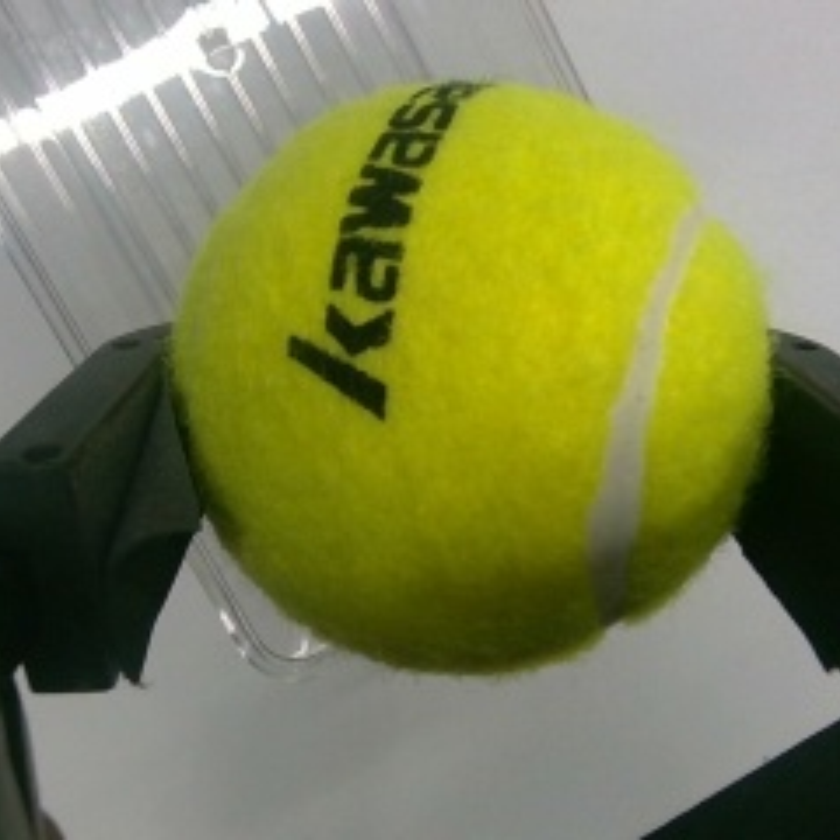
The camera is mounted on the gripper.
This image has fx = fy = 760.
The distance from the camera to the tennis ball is 7 centimeters.
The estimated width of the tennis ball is 7 centimeters.
